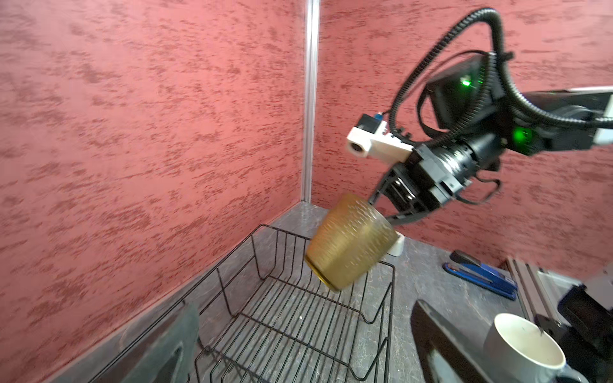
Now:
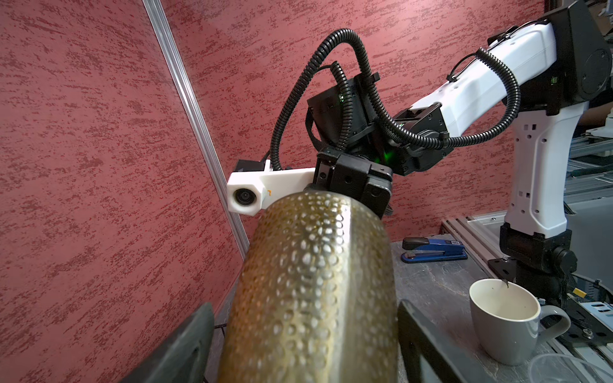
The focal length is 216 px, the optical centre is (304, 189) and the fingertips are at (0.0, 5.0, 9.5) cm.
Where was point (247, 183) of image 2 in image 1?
[359, 142]
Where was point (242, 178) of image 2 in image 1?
[358, 135]
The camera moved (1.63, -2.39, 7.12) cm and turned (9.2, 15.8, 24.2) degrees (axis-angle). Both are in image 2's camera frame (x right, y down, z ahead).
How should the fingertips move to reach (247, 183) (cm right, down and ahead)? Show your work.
In image 1: (359, 142)
Lens distortion: small, but non-square pixels can throw off triangulation
Depth ≈ 19.2 cm
Right of the camera = (x - centre x) × depth / focal length = (247 - 304) × 19.2 / 216 = -5.1 cm
Down from the camera = (y - centre y) × depth / focal length = (183 - 189) × 19.2 / 216 = -0.5 cm
Offset = (right, down, depth) - fingertips = (-5.1, -0.5, 19.2) - (0.0, 5.0, 9.5) = (-5.1, -5.5, 9.7) cm
If I closed now, would that point be between the fingertips? no
